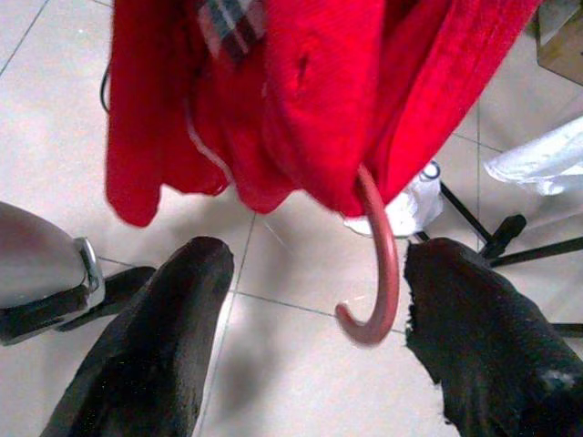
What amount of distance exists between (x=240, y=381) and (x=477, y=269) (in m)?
0.667

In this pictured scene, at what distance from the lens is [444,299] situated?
82mm

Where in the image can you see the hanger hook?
(388, 274)

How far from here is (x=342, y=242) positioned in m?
0.798

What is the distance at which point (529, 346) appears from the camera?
2.39 inches

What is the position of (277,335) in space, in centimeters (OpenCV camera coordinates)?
(-2.6, 23.3, 70.7)

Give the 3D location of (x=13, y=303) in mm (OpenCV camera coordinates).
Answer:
(-227, 72, 297)

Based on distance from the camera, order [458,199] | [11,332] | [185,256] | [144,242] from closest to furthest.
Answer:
[185,256], [11,332], [144,242], [458,199]

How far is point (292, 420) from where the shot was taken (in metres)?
0.667

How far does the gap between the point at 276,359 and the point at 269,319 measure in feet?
0.246

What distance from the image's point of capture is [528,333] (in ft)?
0.204

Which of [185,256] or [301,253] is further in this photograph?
[301,253]

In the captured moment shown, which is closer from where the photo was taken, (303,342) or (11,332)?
(11,332)

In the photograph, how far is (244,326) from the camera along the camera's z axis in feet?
2.286

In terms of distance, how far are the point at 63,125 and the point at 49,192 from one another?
146 millimetres

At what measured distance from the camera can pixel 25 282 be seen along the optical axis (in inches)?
11.42

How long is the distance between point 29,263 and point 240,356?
1.516ft

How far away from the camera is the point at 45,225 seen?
32.9 centimetres
